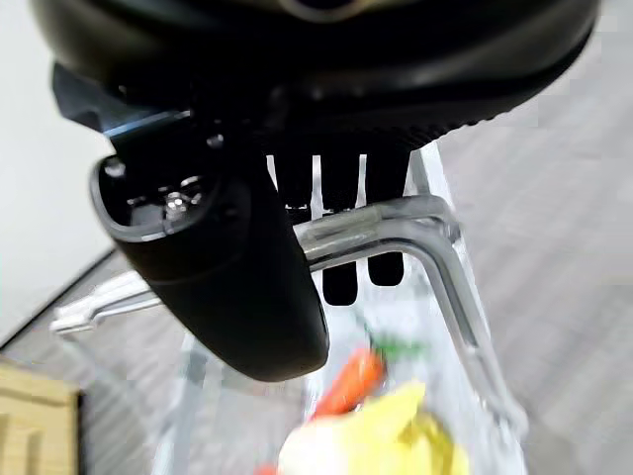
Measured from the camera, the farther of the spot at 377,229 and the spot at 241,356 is the spot at 377,229.
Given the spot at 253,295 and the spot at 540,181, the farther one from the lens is the spot at 540,181.
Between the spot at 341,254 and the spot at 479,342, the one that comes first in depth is the spot at 341,254.
